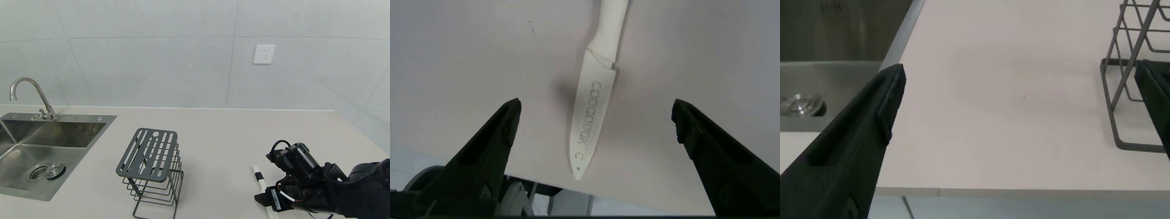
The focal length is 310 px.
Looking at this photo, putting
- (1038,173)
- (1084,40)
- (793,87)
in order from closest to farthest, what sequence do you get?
1. (1038,173)
2. (1084,40)
3. (793,87)

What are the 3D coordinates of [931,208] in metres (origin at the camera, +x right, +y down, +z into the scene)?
(-0.048, 0.111, 0.361)

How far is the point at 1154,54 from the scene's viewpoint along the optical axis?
0.438m

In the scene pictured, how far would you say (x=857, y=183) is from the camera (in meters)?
0.090

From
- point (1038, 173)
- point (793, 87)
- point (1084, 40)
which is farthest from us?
point (793, 87)

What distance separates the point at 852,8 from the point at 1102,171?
56.7cm

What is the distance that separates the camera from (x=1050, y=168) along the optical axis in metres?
0.321

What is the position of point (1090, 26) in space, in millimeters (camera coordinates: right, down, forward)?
(192, -138, 493)

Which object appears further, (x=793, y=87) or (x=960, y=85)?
(x=793, y=87)

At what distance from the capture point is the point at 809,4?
643 millimetres

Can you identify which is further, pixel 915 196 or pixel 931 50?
pixel 931 50

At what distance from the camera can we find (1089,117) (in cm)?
36.3

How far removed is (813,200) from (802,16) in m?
0.701

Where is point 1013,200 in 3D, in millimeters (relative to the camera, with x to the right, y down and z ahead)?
(42, 97, 337)

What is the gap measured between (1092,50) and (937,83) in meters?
0.235

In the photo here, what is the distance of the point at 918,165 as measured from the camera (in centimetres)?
33.6

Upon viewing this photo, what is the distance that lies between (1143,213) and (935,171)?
23.9 centimetres

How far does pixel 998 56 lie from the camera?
0.452m

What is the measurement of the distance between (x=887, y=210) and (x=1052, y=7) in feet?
1.379

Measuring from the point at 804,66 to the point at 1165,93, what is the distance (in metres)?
0.755

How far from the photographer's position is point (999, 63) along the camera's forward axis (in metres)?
0.442

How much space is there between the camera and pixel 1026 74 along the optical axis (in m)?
0.421

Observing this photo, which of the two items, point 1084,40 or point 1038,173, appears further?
point 1084,40
